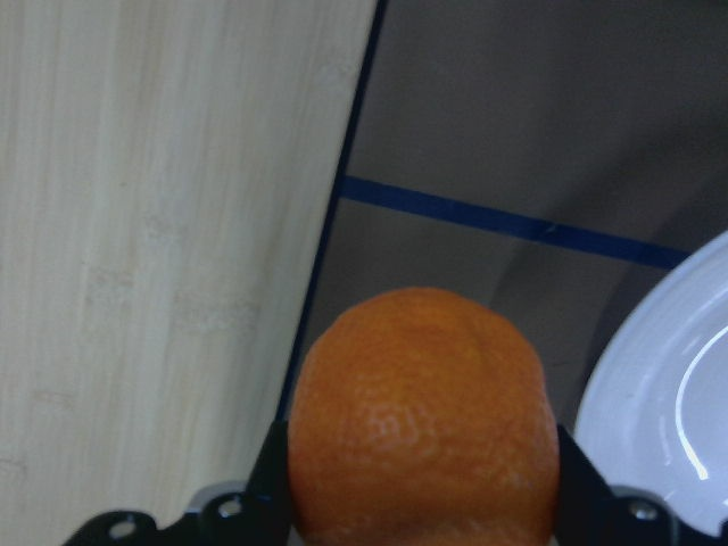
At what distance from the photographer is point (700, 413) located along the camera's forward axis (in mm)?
244

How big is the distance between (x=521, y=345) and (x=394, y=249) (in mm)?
103

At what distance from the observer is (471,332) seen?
0.445 feet

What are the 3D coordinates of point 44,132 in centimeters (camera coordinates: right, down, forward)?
(-13.4, -5.7, 21.6)

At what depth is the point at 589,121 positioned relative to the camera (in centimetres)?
21.6

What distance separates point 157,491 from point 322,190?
0.603ft

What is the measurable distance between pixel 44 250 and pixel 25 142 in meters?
0.05

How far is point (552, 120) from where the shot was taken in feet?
0.71

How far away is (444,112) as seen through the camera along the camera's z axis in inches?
8.53

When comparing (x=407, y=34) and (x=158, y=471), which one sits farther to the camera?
(x=158, y=471)

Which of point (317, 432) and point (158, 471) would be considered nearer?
point (317, 432)

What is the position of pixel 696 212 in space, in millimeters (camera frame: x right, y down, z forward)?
(138, -26, 227)

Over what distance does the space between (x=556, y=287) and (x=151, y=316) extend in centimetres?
18.4

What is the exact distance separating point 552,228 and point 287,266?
11.7cm

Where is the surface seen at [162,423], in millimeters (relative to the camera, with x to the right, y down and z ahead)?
(-104, 75, 263)

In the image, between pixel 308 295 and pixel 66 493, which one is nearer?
pixel 308 295

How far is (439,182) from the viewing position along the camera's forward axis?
0.23 metres

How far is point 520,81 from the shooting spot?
21.2cm

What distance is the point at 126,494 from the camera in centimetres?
28.0

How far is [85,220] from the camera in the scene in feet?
0.75

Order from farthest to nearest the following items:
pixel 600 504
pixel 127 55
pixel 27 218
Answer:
pixel 27 218 > pixel 127 55 > pixel 600 504

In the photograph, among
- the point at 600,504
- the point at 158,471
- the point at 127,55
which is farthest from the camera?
the point at 158,471

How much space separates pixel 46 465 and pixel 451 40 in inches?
11.18
